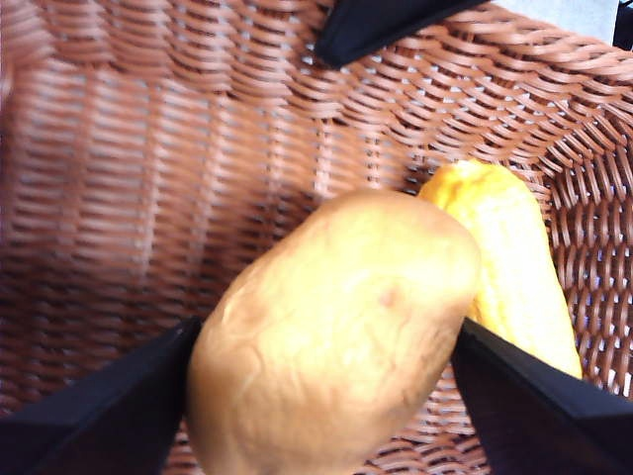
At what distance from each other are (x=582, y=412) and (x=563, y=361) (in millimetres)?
102

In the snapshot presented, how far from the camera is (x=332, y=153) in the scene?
0.635 feet

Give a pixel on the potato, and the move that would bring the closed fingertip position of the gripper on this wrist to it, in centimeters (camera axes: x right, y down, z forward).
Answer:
(330, 331), offset (0.2, -0.7, -3.7)

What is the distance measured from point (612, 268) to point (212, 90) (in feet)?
0.63

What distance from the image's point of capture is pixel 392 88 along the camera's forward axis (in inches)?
7.23

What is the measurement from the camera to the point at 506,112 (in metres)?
0.20

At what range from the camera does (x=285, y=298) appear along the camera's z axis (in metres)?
0.10

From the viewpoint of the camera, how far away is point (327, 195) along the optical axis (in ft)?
0.63

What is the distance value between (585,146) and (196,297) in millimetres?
187

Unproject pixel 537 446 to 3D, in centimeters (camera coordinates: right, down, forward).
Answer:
(4.3, 4.2, 9.0)

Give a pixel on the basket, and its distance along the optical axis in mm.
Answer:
[119,198], 175 mm

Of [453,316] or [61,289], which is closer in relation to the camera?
[453,316]

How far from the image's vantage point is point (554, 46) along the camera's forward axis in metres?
0.17

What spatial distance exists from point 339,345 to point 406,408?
2.3 centimetres

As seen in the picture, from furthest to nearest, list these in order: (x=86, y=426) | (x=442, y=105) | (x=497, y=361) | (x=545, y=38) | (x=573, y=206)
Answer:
1. (x=573, y=206)
2. (x=442, y=105)
3. (x=545, y=38)
4. (x=497, y=361)
5. (x=86, y=426)

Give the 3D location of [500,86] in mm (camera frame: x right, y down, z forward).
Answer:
(72, -62, 184)

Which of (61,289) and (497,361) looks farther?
(61,289)

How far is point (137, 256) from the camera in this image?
0.572 ft

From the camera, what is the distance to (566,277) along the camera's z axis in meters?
0.22
